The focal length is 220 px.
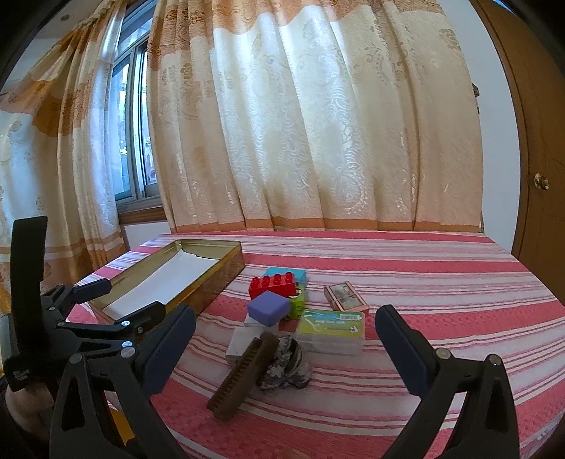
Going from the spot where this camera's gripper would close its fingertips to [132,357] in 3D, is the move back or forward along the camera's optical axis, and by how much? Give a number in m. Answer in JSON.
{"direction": "back", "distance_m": 0.074}

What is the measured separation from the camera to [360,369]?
18.8cm

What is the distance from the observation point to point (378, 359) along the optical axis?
195 millimetres

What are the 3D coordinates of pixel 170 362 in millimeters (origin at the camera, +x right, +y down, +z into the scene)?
(-47, 48, 69)

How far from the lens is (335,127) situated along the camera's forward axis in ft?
1.609

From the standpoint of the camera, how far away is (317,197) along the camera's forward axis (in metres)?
0.584

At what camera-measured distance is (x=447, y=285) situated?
11.49 inches

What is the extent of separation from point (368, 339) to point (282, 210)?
476 millimetres

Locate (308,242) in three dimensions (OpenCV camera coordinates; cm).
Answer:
(5.6, -0.2, 54.1)

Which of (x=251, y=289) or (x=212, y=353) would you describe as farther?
(x=251, y=289)

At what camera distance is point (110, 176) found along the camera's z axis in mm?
793

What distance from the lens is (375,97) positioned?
436 millimetres

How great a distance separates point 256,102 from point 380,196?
454mm

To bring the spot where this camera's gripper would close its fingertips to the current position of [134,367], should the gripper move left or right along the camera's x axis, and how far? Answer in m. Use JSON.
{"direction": "left", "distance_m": 0.053}

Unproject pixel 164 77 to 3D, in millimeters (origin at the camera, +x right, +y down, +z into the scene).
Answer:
(-425, -579, 502)

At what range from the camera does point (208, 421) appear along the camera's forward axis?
0.140 meters

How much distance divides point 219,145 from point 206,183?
134mm

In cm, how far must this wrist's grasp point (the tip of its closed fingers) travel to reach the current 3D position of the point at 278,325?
16.0

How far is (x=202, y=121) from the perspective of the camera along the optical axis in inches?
21.79

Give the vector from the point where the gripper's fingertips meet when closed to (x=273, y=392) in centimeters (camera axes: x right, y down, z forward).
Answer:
(-1.3, 10.8, 4.6)

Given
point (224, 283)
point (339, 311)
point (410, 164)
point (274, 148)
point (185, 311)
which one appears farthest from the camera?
point (274, 148)

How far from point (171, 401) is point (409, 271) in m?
0.416

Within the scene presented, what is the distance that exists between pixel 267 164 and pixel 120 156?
0.885 meters

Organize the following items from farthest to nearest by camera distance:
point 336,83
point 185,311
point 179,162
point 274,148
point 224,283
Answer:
point 179,162 > point 274,148 > point 336,83 > point 224,283 > point 185,311

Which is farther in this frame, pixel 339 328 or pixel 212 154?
pixel 212 154

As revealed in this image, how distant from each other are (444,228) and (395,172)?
0.739 ft

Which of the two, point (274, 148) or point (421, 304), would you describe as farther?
point (274, 148)
